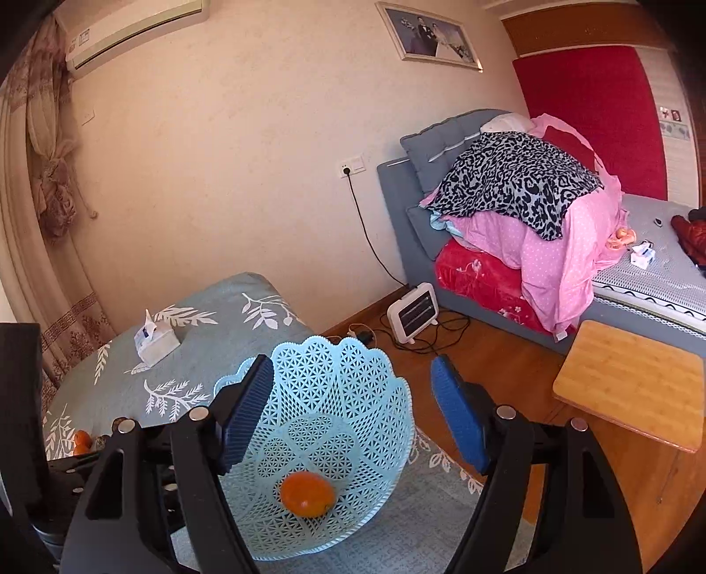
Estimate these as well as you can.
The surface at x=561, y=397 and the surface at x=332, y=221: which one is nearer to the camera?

surface at x=561, y=397

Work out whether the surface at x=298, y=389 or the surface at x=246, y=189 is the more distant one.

surface at x=246, y=189

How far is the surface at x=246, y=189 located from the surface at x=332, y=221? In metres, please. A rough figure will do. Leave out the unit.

0.5

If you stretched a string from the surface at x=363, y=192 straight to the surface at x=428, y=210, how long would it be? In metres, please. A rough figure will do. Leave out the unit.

0.4

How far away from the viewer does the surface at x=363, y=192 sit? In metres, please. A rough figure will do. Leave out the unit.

1.5

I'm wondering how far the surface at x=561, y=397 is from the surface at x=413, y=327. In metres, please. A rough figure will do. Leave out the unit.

0.9

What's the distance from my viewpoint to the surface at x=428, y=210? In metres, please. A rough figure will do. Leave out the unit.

1.4

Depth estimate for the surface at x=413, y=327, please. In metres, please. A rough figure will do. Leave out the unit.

1.4

